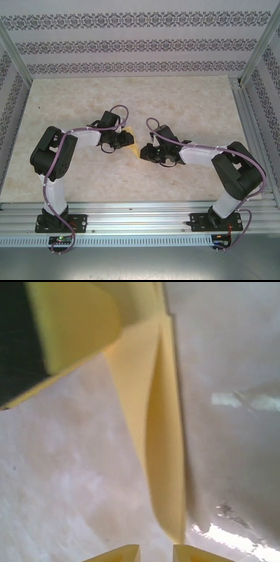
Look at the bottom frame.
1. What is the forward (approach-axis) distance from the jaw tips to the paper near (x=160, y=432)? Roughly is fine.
5 cm
